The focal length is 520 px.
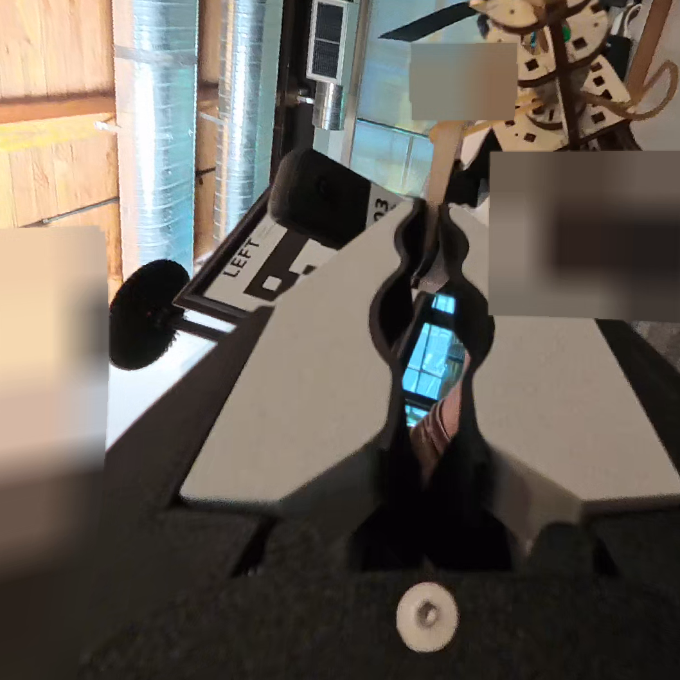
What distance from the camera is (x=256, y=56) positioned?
3400 millimetres

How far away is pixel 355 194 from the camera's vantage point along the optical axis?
289 mm

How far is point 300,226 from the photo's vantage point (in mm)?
276

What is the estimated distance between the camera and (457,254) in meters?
0.112

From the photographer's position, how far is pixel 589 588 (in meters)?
0.052

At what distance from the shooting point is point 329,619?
5.5cm

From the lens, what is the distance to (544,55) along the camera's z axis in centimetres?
12.5

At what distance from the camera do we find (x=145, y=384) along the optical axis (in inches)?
145.05

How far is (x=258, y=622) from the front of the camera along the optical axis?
0.056m
